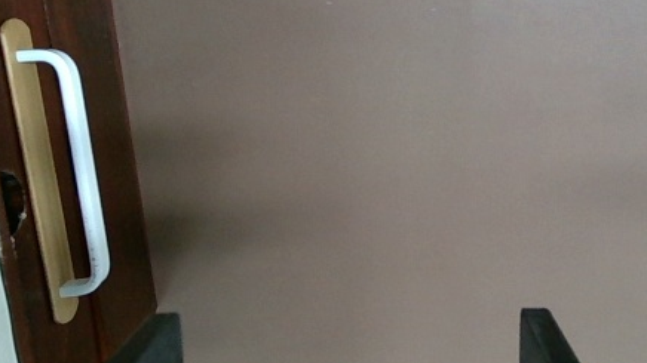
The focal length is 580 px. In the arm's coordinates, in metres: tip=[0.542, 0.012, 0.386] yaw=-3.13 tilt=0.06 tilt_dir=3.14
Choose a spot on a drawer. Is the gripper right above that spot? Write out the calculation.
Drawer: at (54, 175)
Spot straight below the gripper: (352, 96)
Gap right in the picture ≈ -0.202 m
Gap up in the picture ≈ -0.028 m
Picture right, in the arm's axes = (cos(yaw), sin(yaw)) = (cos(-3.13), sin(-3.13)) = (-1.000, -0.012)
Picture up, in the arm's axes = (-sin(yaw), cos(yaw)) = (0.012, -1.000)
Move = gap right × picture right + gap up × picture up = -0.202 × (-1.000, -0.012) + (-0.028) × (0.012, -1.000) = (0.202, 0.030) m
Target = tip + move = (0.542, 0.012) + (0.202, 0.030) = (0.744, 0.042) m
Distance to move = √(0.202² + 0.030²) = 0.204 m
Lined up (within 0.02 m)? 0.204 ≥ 0.02, so no
